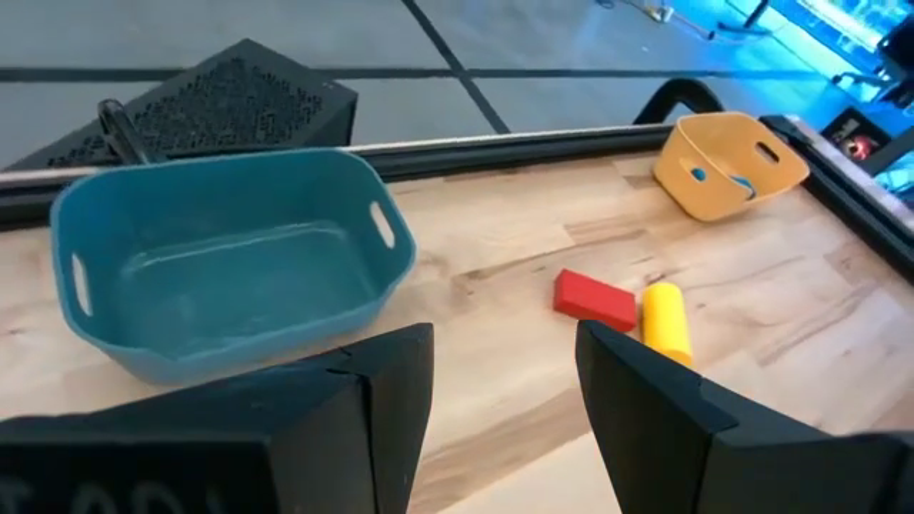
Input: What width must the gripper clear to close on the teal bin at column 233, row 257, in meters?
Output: In reality, the teal bin at column 233, row 257 is 0.112m wide.
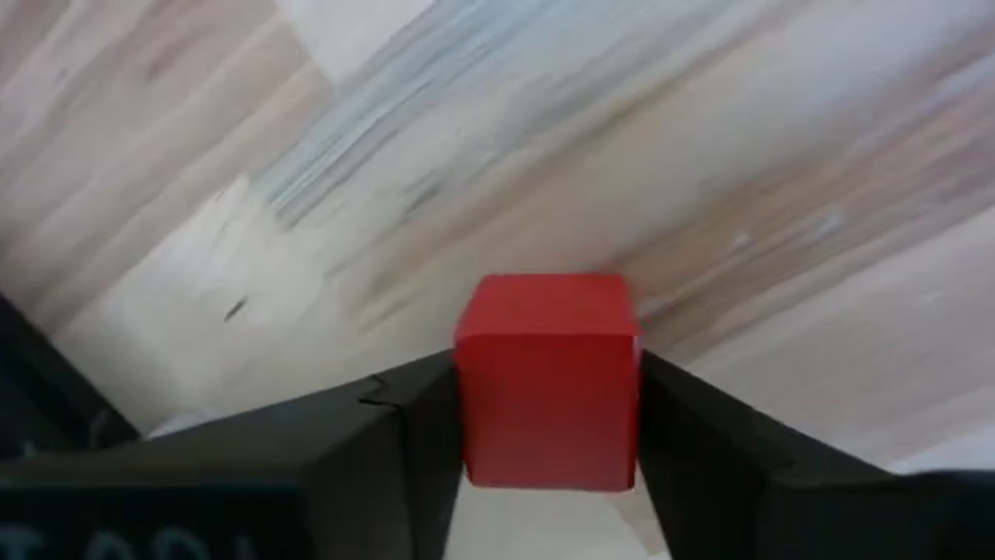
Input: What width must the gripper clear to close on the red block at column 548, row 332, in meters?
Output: In reality, the red block at column 548, row 332 is 0.029m wide.
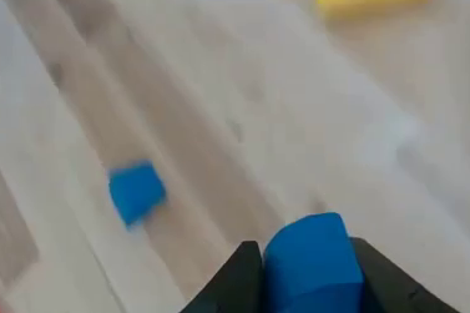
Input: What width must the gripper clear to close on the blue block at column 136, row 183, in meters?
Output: In reality, the blue block at column 136, row 183 is 0.034m wide.
